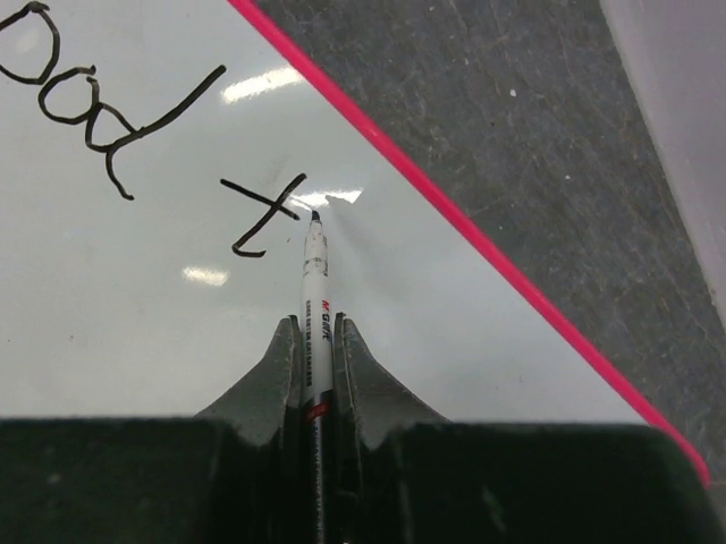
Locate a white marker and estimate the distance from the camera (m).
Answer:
(315, 297), 0.145 m

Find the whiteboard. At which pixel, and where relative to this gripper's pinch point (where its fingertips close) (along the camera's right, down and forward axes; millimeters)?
[53,306], offset (-145, 0, 88)

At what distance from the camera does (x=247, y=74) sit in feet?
0.598

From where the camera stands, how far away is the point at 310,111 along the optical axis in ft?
0.606

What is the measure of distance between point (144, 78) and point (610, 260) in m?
0.458

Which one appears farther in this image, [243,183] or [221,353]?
[221,353]

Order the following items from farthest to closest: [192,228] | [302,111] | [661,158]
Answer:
[661,158], [192,228], [302,111]

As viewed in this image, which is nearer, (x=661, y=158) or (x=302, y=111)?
(x=302, y=111)

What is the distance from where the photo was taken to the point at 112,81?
0.624 ft

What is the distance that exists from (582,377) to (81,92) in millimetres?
241

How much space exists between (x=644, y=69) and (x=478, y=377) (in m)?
0.485

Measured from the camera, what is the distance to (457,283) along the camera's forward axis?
204 millimetres

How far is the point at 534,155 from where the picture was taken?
0.482 m

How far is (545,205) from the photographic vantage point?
1.573ft

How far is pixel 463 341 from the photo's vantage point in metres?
0.214

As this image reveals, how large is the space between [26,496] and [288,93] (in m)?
0.175

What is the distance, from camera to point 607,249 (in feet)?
1.639

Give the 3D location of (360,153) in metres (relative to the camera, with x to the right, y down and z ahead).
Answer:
(-0.001, -0.045, 0.189)

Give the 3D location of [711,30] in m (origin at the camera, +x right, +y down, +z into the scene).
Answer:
(0.326, -0.228, 0.483)
